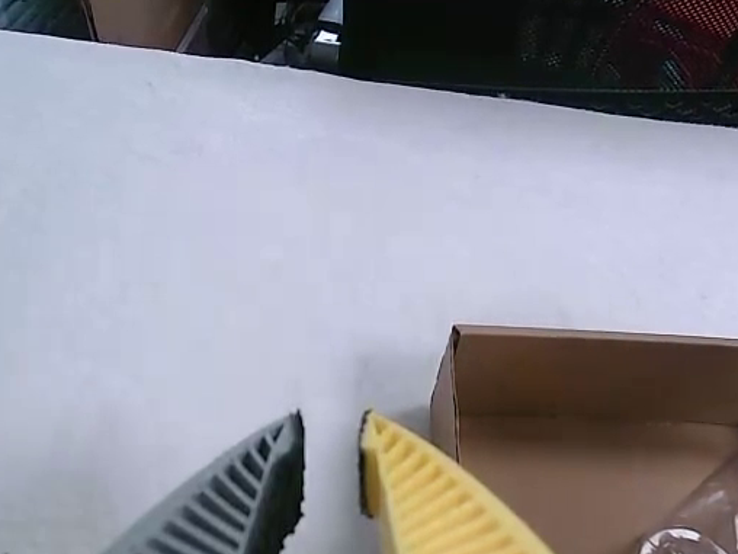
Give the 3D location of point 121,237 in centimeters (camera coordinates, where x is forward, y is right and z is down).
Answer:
(26.7, -10.1, -1.6)

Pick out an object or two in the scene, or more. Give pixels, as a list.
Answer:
- box (573, 393)

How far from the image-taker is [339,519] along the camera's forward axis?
0.714 ft

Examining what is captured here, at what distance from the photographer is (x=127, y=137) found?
0.971 feet

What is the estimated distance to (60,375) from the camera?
0.232 meters

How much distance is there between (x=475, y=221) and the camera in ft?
0.990

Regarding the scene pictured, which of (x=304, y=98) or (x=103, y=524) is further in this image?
(x=304, y=98)

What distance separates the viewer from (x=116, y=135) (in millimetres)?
296

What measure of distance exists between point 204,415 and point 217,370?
18mm

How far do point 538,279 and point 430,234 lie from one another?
0.166 ft

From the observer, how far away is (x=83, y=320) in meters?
0.244

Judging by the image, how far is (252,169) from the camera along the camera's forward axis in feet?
0.974

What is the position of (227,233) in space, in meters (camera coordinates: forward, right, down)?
(0.276, -0.060, -0.018)

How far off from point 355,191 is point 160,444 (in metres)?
0.139

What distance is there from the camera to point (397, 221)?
0.967ft

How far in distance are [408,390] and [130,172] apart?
0.153 meters

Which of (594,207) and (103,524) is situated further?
(594,207)
